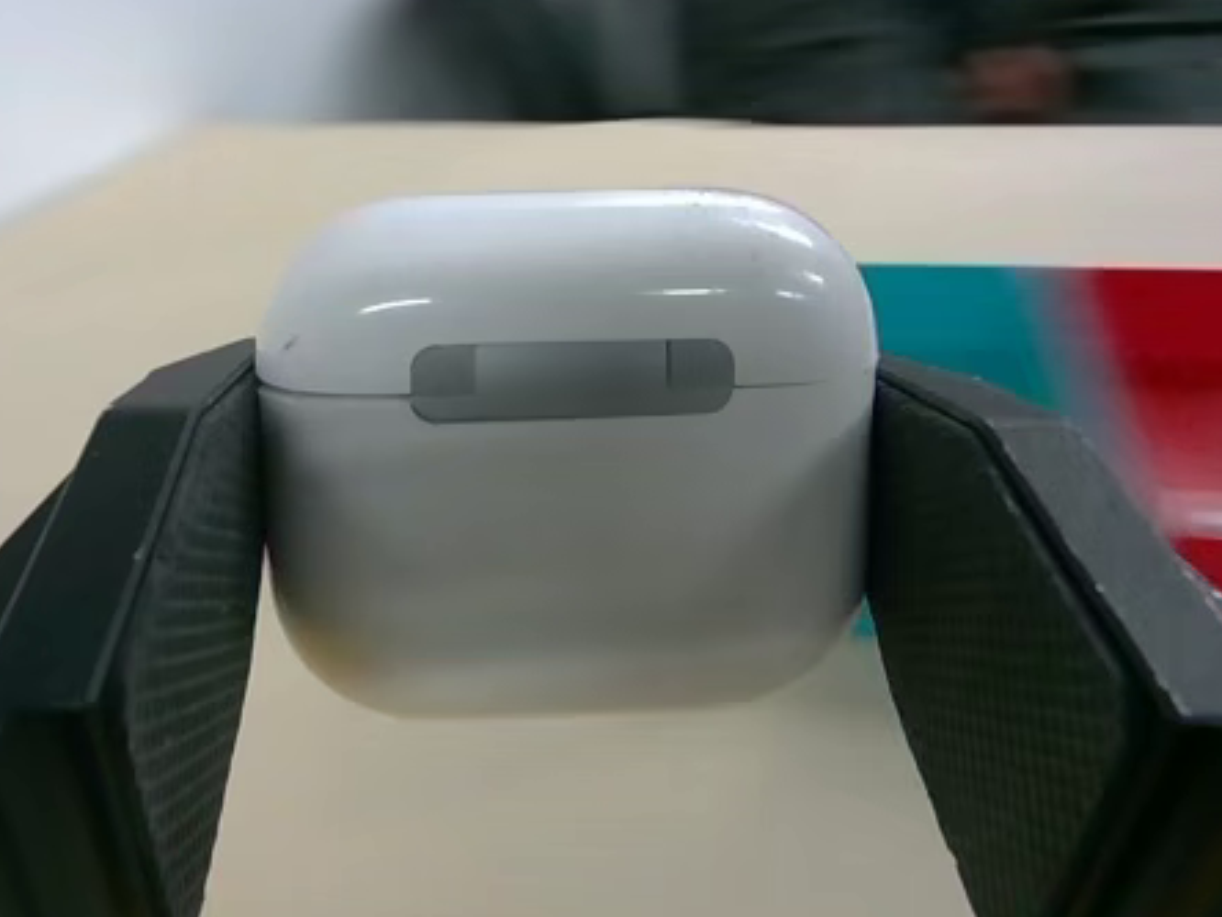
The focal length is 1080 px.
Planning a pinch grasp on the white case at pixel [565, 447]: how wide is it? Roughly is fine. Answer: 5 cm.
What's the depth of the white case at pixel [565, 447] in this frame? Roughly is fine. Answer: 9 cm.
